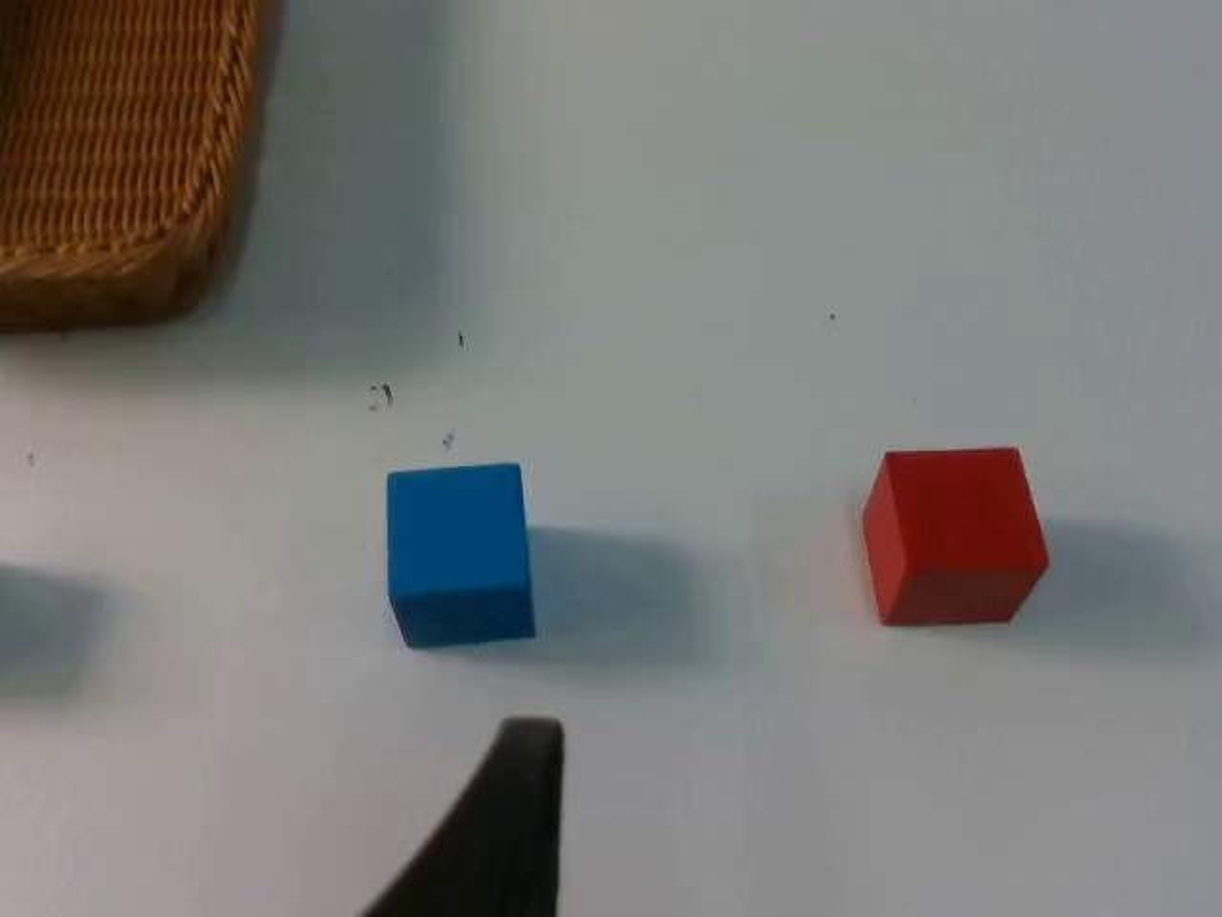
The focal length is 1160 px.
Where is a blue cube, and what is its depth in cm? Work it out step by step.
Pixel: (459, 553)
Edges: (451, 466), (464, 644)
Span in pixels = sqrt((464 - 451)^2 + (644 - 466)^2) = 178 px
True span ≈ 6.8 cm
Distance = focal length * true span / span in pixels = 1160 * 6.8 / 178 = 44.3 cm
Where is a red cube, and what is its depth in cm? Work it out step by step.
Pixel: (949, 535)
Edges: (864, 540), (1041, 534)
Span in pixels = sqrt((1041 - 864)^2 + (540 - 534)^2) = 177 px
True span ≈ 6.9 cm
Distance = focal length * true span / span in pixels = 1160 * 6.9 / 177 = 45.2 cm
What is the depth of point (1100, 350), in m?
0.519
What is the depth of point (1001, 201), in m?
0.567
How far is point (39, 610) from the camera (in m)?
0.455
